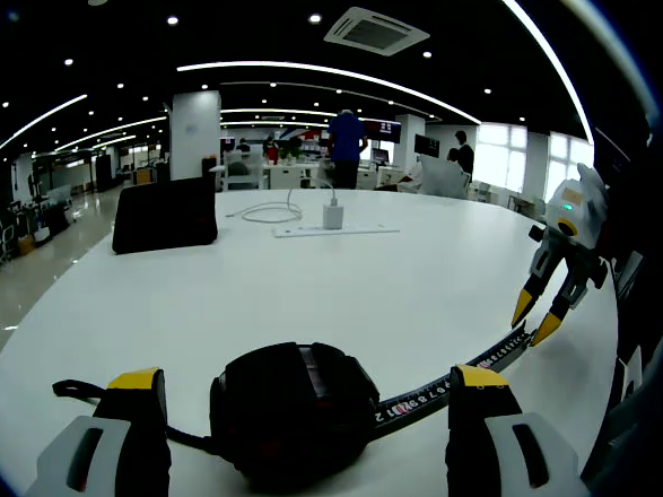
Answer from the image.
1. Tell me how far it is between the point at (180, 415) and the point at (216, 151). Use centimeters.
approx. 528.3 cm
2. Tell me how far it is between the point at (513, 306) and the point at (460, 277). Use centimeters.
approx. 10.9 cm
3. Tell me how far it is between the point at (460, 111) and the point at (425, 367). Use centimeters.
approx. 580.8 cm
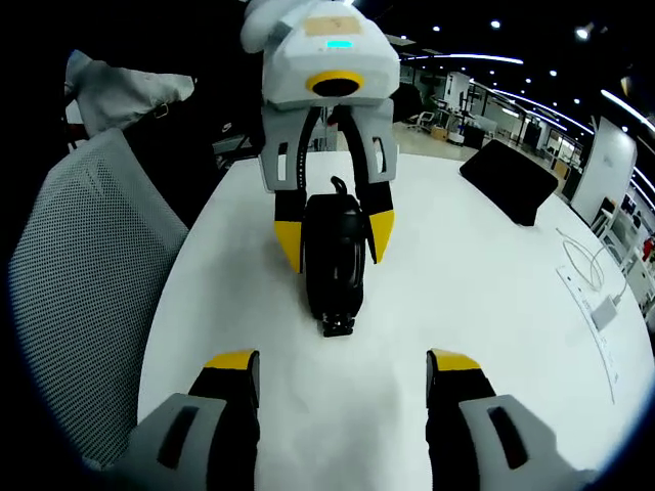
4. Tell me how far it is between the point at (430, 159) and the point at (462, 283). Use centimeters.
approx. 43.8 cm
5. Tell me how far it is between the point at (187, 360) and the point at (515, 291). Use centimeters.
approx. 36.5 cm
6. Tell me how far it is between the point at (350, 347) and the point at (291, 243). Use centimeters.
approx. 9.5 cm
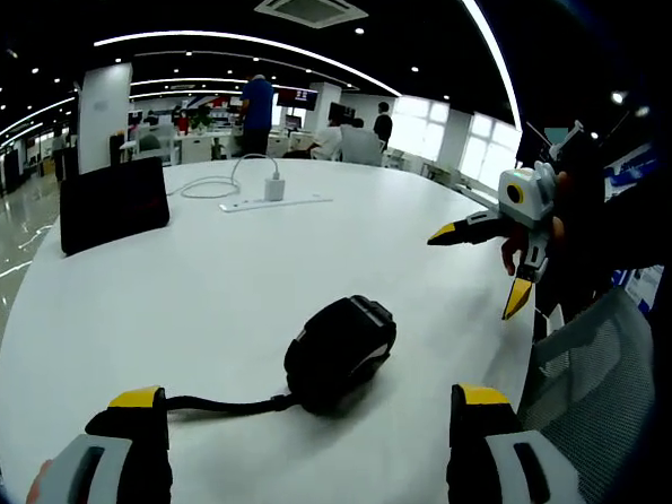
7. Tell me how far it is between the point at (446, 171) and the point at (255, 374). Use centimeters.
approx. 524.1 cm
8. Tell me how far it is between the point at (385, 188) and the point at (375, 321). Use centimeters.
approx. 90.4 cm
9. Tell me how far it is between the point at (203, 200) and the point at (483, 314). Use centimeters.
approx. 60.9 cm
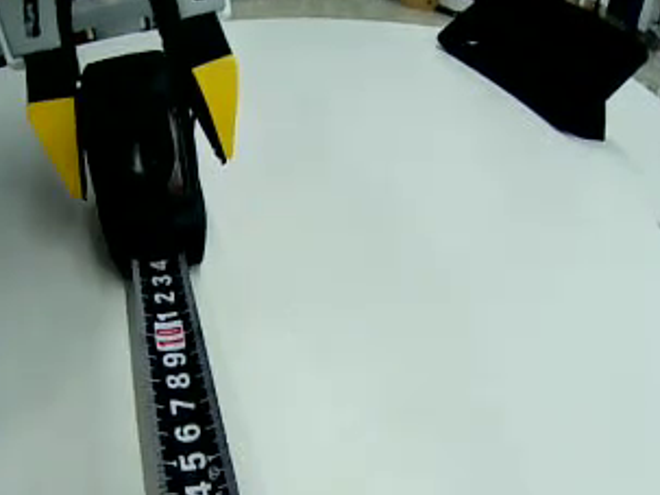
10. Tell me how far it is between the point at (554, 158) and the point at (266, 243). Use centimeters.
approx. 27.6 cm
11. Tell me how far it is between the point at (336, 291) and the point at (587, 179). Use centimeters.
approx. 27.3 cm
12. Tell me how far it is between the point at (600, 284) and the point at (301, 476). Use centimeters.
approx. 21.2 cm
